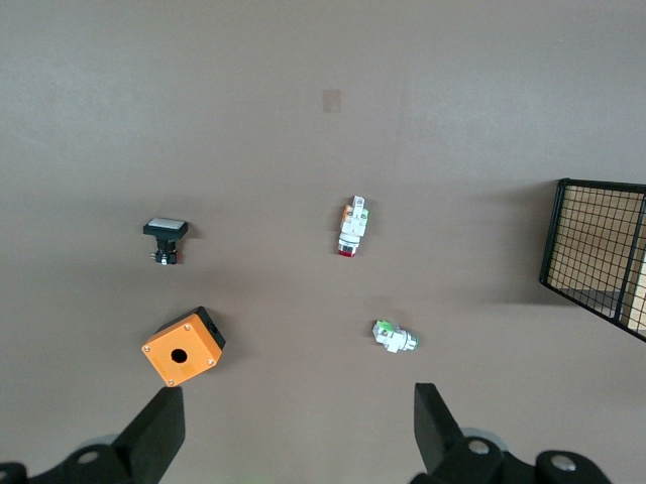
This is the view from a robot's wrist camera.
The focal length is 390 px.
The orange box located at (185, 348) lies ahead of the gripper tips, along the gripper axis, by 0.349 metres.
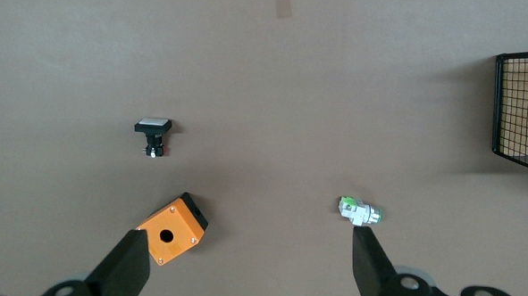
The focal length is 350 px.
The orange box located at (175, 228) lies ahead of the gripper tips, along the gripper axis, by 0.349 metres.
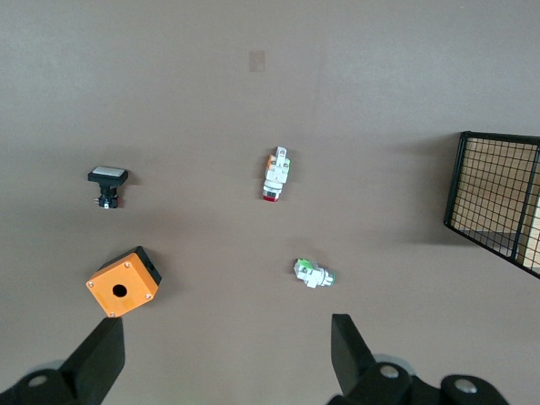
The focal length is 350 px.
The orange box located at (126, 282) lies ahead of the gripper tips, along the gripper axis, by 0.349 metres.
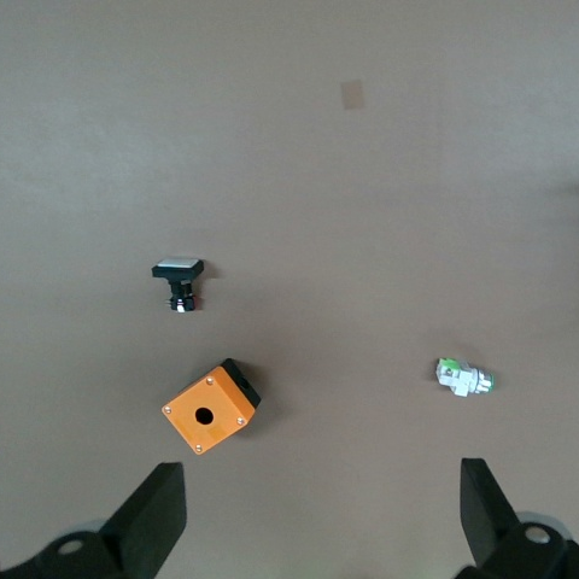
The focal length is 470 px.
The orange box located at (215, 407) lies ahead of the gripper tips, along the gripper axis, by 0.357 metres.
